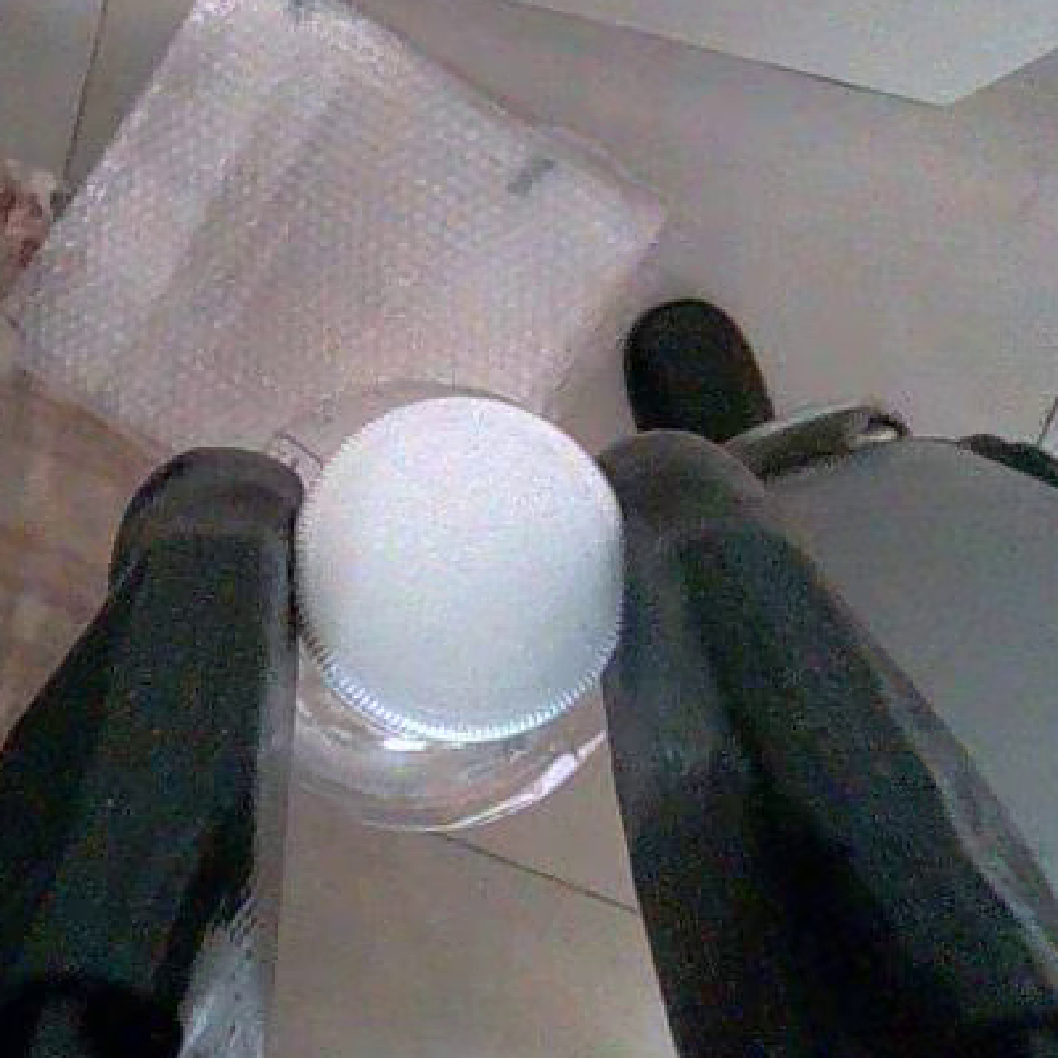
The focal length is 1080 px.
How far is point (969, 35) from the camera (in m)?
0.458
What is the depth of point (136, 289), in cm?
66.9
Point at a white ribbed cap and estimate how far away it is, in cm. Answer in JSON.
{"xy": [458, 527], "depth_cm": 8.7}
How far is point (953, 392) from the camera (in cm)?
59.7
